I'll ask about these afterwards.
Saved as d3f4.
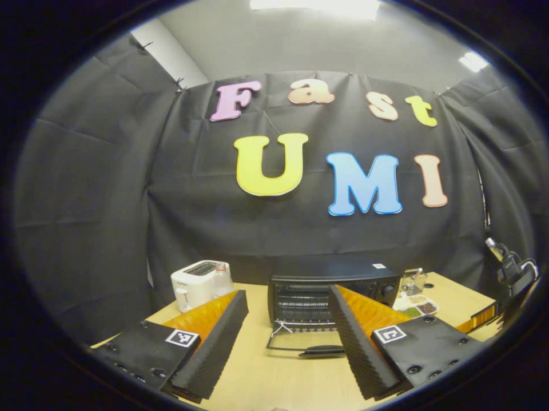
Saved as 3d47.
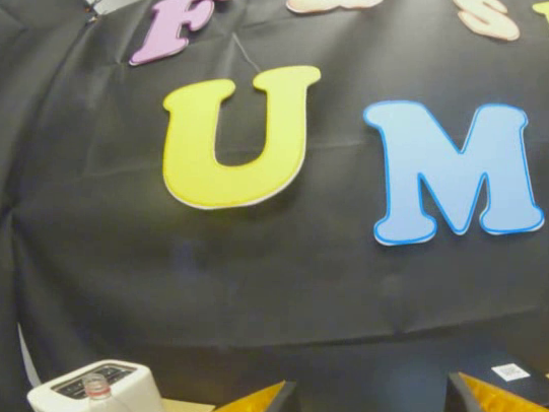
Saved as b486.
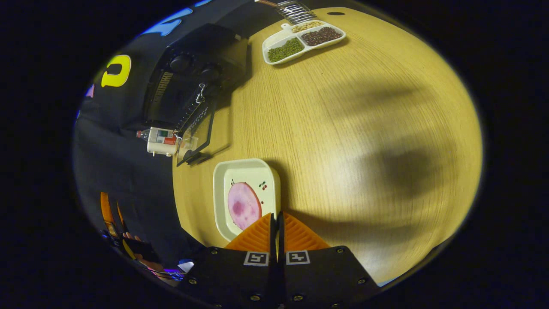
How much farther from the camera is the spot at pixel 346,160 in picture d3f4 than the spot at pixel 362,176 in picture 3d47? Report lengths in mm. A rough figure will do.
200 mm
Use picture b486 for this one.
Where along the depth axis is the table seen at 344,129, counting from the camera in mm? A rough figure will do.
Around 120 mm
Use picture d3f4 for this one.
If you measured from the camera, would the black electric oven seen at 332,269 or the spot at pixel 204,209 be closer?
The black electric oven seen at 332,269
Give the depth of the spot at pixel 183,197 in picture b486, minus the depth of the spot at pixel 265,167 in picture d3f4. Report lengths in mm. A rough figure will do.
-370 mm
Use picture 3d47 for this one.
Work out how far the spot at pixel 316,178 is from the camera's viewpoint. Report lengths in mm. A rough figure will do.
Around 609 mm
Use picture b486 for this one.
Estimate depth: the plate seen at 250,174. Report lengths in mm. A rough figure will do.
Around 181 mm
